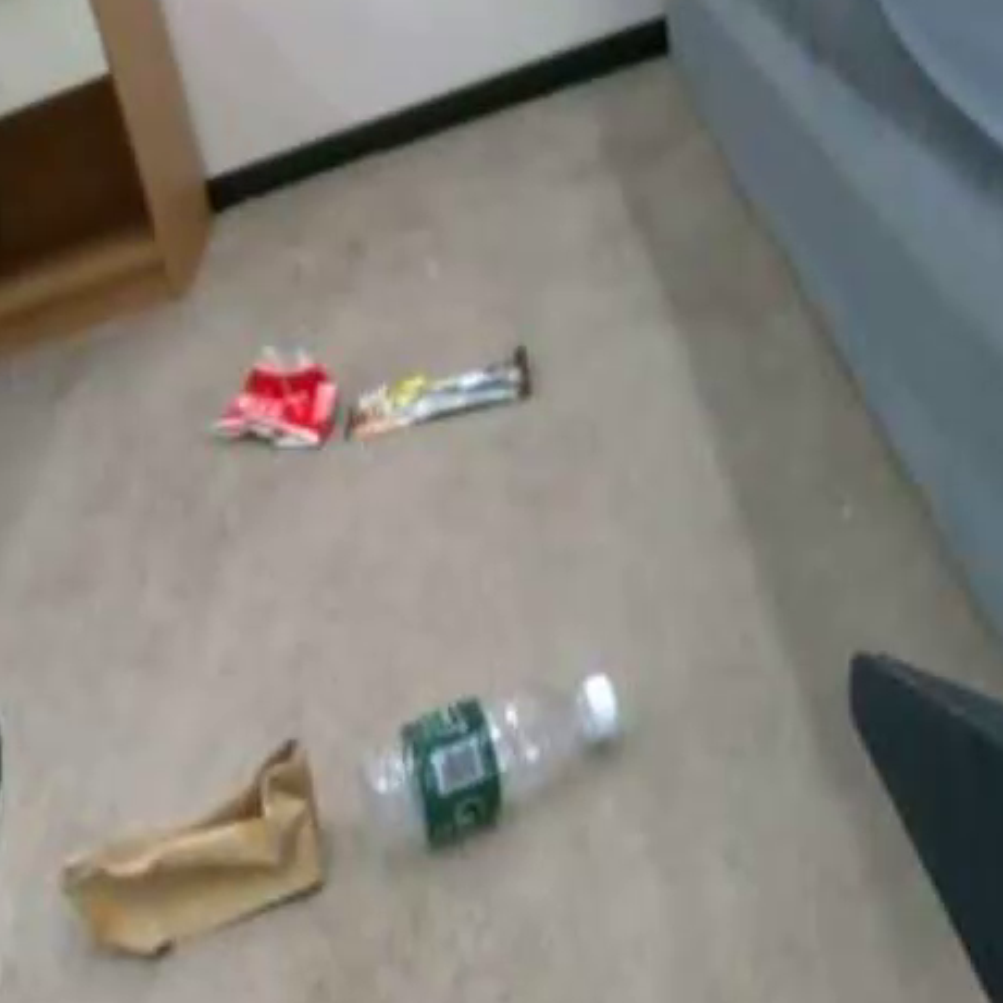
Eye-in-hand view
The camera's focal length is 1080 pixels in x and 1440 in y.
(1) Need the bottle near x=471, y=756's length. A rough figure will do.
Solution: It's about 177 mm long.
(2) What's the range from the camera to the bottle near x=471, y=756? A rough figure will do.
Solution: Depth: 711 mm.
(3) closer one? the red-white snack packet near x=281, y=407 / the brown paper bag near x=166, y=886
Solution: The brown paper bag, by the look of it.
